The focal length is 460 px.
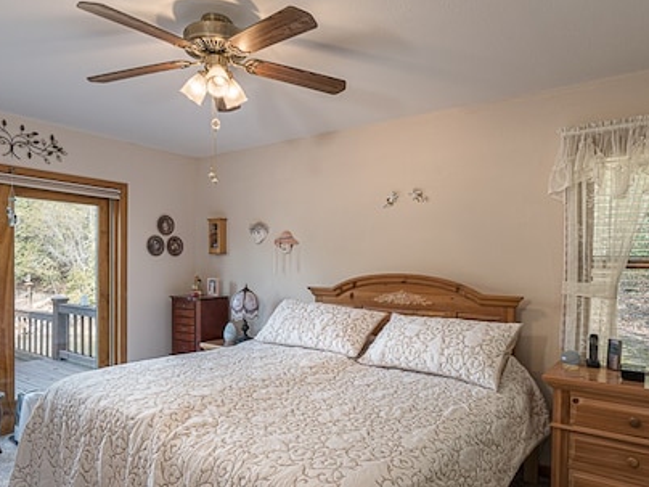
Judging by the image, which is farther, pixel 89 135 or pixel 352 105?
pixel 89 135

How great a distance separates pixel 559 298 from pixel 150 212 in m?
3.55

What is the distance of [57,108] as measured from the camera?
131 inches

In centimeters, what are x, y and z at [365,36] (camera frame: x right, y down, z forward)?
(19, -98, 227)

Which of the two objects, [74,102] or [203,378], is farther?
[74,102]

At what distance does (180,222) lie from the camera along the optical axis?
184 inches

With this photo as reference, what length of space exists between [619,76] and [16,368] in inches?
183

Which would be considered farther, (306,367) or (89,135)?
(89,135)

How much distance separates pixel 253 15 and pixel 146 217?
277cm

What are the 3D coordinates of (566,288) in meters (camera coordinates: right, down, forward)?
(1.45, 0.28, 2.76)

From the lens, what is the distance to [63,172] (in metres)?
3.80

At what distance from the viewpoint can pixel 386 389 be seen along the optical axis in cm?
231

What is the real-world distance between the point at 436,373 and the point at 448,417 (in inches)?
26.4

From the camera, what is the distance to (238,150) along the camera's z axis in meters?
4.52

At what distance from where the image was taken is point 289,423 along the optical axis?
1796 mm

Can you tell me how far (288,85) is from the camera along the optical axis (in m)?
2.91

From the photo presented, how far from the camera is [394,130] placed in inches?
141

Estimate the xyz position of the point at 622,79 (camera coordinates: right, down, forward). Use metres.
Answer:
(1.71, -0.93, 2.72)

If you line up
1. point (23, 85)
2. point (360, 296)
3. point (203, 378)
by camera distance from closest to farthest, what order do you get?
point (203, 378) → point (23, 85) → point (360, 296)

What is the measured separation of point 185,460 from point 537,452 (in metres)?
2.23

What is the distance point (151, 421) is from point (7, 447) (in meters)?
2.29

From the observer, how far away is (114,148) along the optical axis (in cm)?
414

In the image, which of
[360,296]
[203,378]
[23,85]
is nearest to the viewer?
[203,378]
